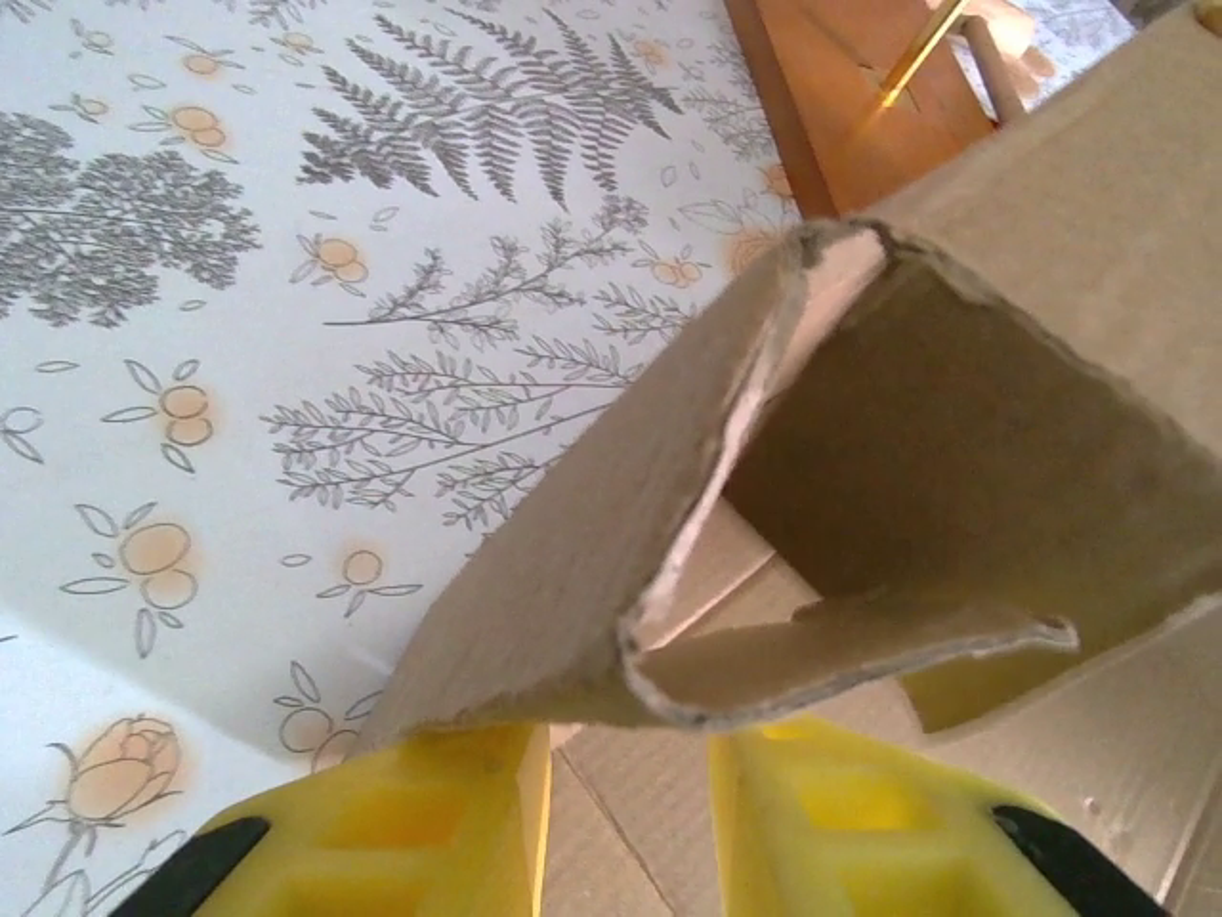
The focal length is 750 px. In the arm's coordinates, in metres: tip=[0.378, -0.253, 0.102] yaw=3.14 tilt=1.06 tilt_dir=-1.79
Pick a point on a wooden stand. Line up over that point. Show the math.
Wooden stand: pixel (833, 96)
Spot straight below the gripper: (499, 815)
Offset right in the picture: about 0.116 m
Offset up in the picture: about 0.277 m
Picture right, in the arm's axes = (cos(yaw), sin(yaw)) = (cos(3.14), sin(3.14)) = (-1.000, 0.002)
Picture up, in the arm's axes = (-sin(yaw), cos(yaw)) = (-0.002, -1.000)
Move = offset right * picture right + offset up * picture up = 0.116 * (-1.000, 0.002) + 0.277 * (-0.002, -1.000) = (-0.117, -0.277) m
Target = tip + move = (0.378, -0.253) + (-0.117, -0.277) = (0.261, -0.530) m
Length of the move = sqrt((-0.117)^2 + (-0.277)^2) = 0.301 m
Already lined up (within 0.02 m)? 0.301 >= 0.02, so no
